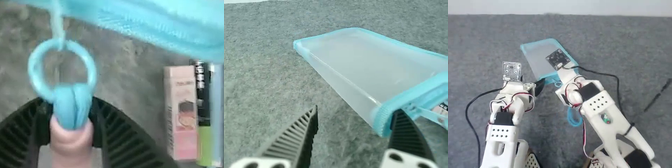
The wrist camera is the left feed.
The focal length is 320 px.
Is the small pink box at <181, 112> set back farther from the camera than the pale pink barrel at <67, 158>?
Yep.
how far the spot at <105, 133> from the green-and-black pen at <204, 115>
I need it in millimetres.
114 mm.
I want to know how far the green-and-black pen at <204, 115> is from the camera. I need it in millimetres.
210 mm.
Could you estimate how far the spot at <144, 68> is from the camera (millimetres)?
216 mm.
